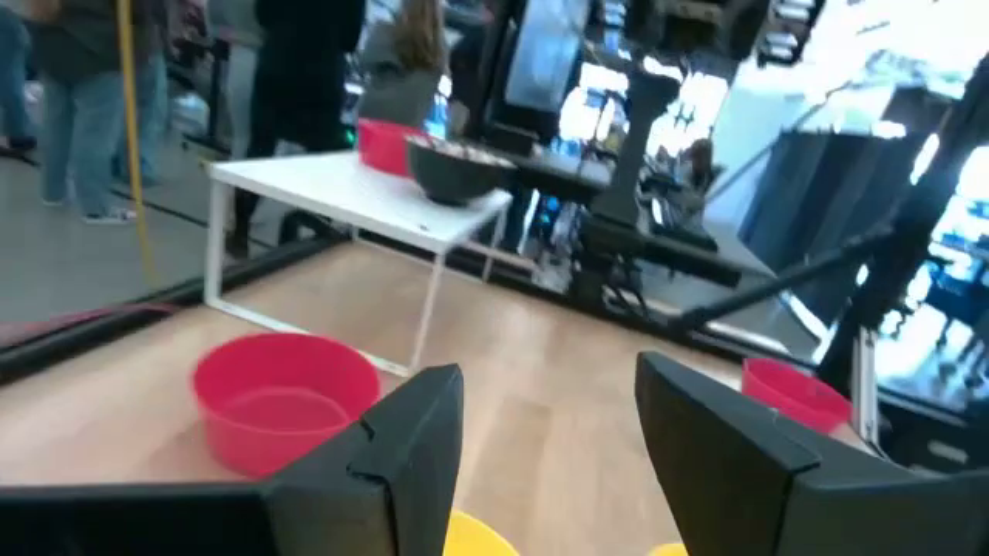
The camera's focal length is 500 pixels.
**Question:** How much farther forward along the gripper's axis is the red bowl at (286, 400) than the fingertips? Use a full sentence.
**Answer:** Projected onto the approach axis, the distance from the fingertips to the red bowl at (286, 400) comes to 22.7 centimeters.

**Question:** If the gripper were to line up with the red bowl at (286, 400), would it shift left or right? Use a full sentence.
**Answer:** The lateral correction needed for the red bowl at (286, 400) is to the left.

